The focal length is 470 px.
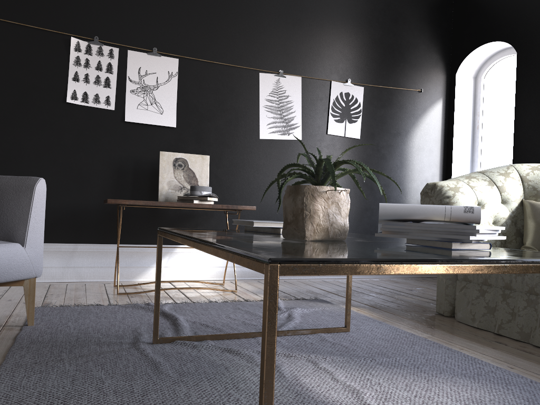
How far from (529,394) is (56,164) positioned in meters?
3.73

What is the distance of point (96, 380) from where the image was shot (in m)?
1.74

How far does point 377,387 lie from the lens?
1.79m

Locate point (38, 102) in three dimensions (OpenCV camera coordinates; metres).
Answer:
(-1.94, -0.92, 3.93)

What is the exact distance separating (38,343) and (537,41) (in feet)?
16.0

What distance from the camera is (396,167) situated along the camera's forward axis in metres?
5.30

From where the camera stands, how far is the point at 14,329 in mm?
2414

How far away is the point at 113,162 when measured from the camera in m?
4.16

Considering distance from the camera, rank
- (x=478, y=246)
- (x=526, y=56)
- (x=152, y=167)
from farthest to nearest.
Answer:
(x=526, y=56)
(x=152, y=167)
(x=478, y=246)

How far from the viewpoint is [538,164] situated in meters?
3.54

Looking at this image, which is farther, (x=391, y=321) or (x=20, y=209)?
(x=391, y=321)

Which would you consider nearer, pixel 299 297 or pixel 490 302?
pixel 490 302

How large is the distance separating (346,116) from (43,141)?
9.76 ft

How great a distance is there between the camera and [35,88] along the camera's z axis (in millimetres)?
3918

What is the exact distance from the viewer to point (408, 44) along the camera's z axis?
5339 mm

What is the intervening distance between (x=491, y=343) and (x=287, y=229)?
1.60 meters

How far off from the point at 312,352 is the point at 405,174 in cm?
357

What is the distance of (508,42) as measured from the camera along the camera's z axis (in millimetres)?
4820

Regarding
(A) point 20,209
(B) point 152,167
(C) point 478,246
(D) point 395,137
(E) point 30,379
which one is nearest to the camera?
(C) point 478,246

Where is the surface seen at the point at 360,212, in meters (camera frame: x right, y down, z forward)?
(0.99, 0.00, 5.12)

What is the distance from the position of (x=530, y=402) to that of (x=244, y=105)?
141 inches

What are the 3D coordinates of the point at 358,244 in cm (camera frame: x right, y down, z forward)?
(29, 11, 154)

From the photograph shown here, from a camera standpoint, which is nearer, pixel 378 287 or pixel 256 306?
pixel 256 306
